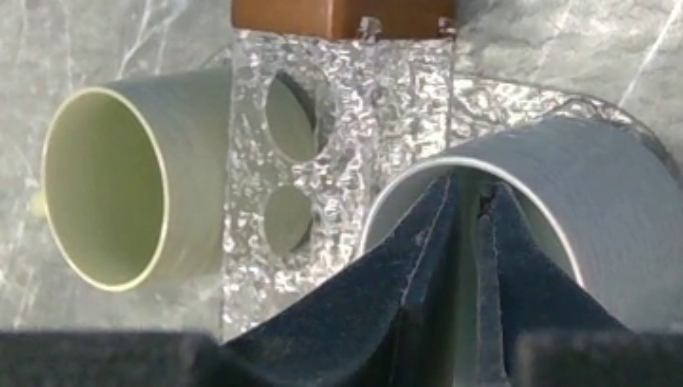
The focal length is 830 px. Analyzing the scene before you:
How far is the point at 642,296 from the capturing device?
0.259 meters

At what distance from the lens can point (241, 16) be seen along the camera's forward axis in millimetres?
332

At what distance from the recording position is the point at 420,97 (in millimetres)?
373

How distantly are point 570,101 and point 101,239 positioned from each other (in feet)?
0.756

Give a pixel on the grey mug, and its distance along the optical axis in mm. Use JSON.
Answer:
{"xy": [573, 209], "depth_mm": 248}

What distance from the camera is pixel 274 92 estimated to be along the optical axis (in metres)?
0.343

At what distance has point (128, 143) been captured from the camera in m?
0.435

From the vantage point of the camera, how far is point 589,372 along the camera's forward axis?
0.105 ft

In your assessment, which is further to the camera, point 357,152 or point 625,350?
point 357,152

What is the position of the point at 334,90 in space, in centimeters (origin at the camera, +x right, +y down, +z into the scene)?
(-0.2, -4.0, 32.2)

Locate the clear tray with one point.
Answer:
[336,152]

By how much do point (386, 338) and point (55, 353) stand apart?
0.152 feet

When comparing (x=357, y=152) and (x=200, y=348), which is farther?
(x=357, y=152)

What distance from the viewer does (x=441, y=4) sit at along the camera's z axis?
0.346m

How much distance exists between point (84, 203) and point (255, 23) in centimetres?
14.5

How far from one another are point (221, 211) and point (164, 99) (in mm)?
54

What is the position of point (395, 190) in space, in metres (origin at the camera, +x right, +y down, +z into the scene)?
(0.019, -0.001, 0.282)

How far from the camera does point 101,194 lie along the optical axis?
0.429 meters
